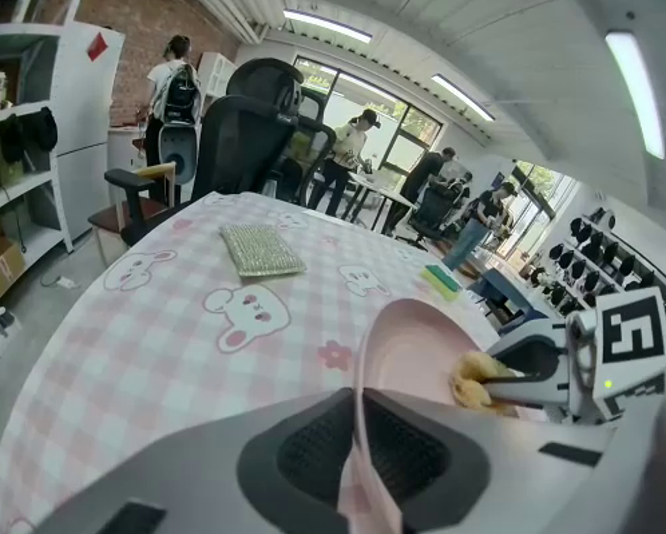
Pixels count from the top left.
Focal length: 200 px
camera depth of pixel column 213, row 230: 0.3 m
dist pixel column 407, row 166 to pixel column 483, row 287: 3.5 m
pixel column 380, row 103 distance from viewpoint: 3.6 m
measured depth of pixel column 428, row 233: 2.9 m
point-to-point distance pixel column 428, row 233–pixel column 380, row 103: 3.1 m
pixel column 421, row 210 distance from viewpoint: 3.0 m
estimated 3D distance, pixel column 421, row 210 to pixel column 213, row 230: 3.2 m
